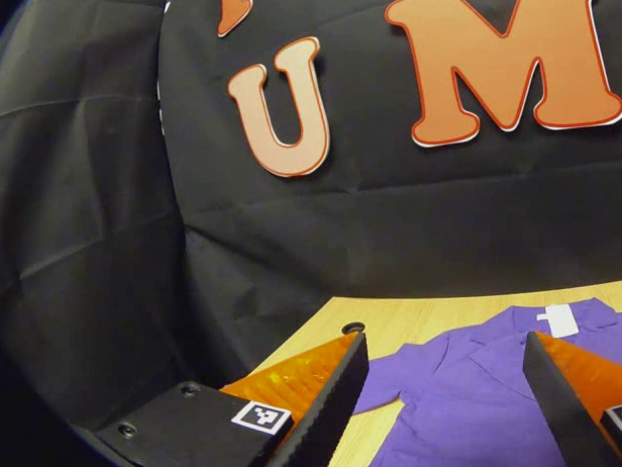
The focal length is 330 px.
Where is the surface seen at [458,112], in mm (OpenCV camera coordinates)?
(247, -242, 483)

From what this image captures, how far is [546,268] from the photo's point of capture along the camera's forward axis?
55.4 centimetres

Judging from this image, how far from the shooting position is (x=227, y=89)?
31.78 inches

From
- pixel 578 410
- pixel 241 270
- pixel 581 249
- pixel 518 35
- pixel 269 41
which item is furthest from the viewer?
pixel 241 270

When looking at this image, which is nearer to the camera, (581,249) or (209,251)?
(581,249)

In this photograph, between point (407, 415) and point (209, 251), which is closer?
point (407, 415)

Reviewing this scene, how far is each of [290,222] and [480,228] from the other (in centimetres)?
48.9

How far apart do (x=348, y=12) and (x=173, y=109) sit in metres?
0.690

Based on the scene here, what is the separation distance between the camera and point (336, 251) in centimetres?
83.8

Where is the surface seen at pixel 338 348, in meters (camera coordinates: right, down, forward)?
(0.009, 0.060, 0.142)

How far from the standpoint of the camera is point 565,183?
44.0 cm

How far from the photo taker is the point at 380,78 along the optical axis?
21.68 inches

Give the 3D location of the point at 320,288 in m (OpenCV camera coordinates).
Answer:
(0.021, 0.182, 0.951)

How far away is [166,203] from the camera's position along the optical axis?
3.366 ft

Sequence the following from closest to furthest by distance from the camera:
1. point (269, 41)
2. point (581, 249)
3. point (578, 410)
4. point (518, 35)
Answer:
point (578, 410) < point (518, 35) < point (581, 249) < point (269, 41)

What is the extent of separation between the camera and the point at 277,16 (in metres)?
0.626

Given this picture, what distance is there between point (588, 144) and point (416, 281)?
1.736 ft

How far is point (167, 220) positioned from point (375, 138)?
765 millimetres

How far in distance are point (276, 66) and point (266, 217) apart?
0.451 meters

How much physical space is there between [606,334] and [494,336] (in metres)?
0.222

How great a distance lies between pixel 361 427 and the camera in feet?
1.510

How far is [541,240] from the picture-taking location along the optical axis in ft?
1.725

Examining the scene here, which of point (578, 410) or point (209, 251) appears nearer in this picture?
point (578, 410)
